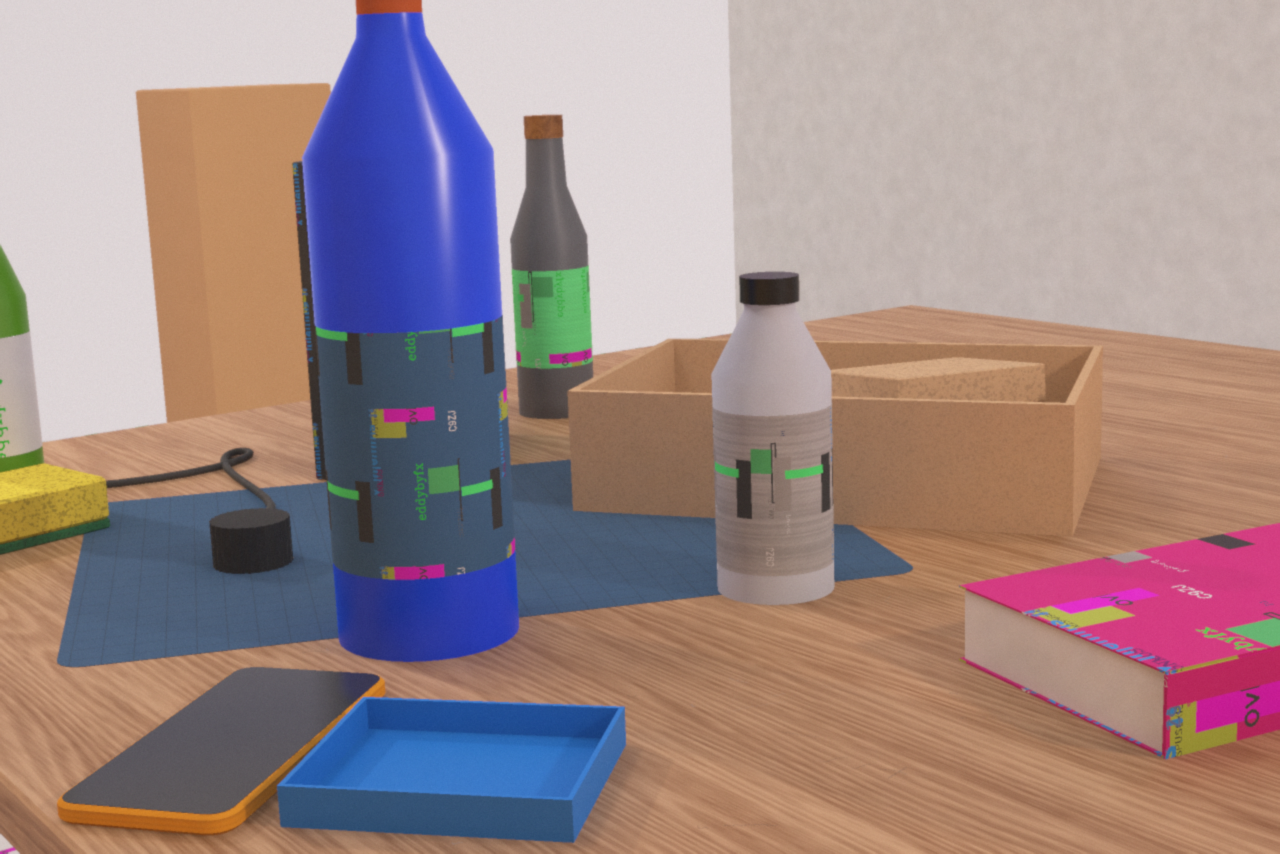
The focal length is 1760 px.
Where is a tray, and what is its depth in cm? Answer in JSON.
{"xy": [457, 763], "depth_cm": 69.1}
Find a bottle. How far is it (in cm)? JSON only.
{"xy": [410, 352], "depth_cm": 78.9}
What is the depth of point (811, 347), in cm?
87.5
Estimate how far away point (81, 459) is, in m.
1.28
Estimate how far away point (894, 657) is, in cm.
80.1
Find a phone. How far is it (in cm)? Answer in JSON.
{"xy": [218, 753], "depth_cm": 69.7}
